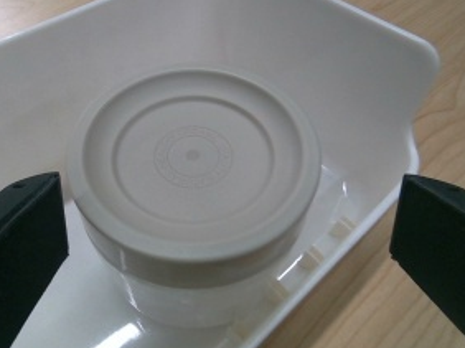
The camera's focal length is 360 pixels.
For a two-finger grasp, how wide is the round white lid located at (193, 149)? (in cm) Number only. 7.2
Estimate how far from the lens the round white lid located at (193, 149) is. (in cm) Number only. 11.8
